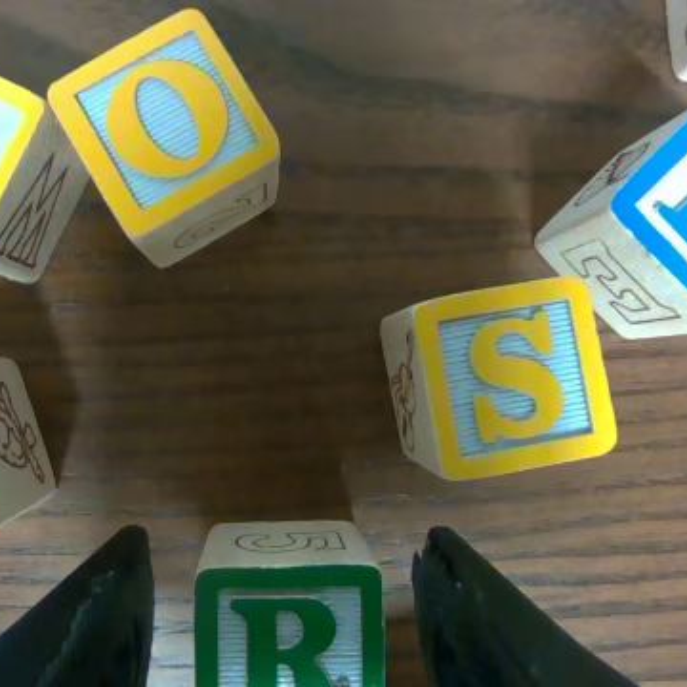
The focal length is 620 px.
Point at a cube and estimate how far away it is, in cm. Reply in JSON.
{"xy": [493, 350], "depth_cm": 10.0}
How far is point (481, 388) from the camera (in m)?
0.100
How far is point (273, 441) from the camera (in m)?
0.128
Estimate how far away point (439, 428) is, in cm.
9.9
